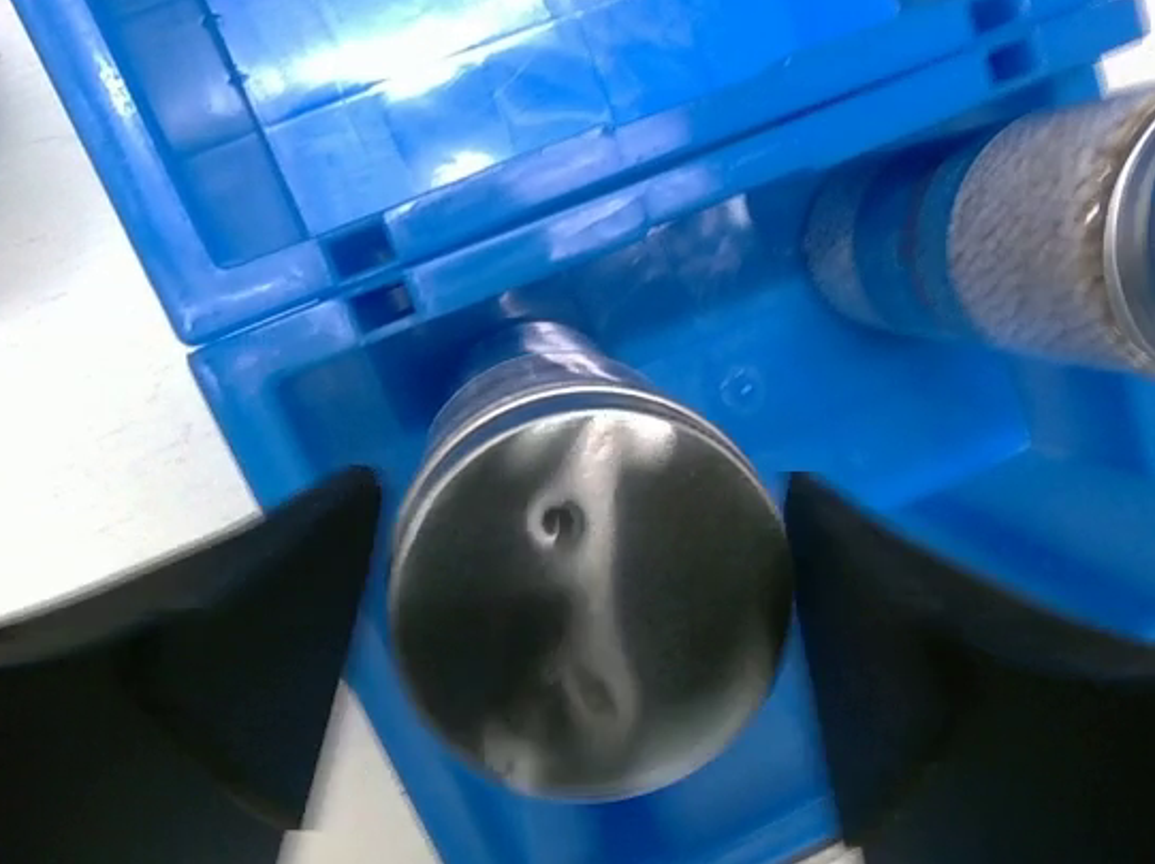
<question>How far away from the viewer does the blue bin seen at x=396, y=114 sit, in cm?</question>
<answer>Around 25.3 centimetres</answer>
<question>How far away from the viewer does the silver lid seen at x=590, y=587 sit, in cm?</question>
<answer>Around 11.3 centimetres</answer>
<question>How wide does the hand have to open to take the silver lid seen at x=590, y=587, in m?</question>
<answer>Around 0.057 metres</answer>
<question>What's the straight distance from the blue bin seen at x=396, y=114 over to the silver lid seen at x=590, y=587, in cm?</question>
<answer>Around 18.9 centimetres</answer>
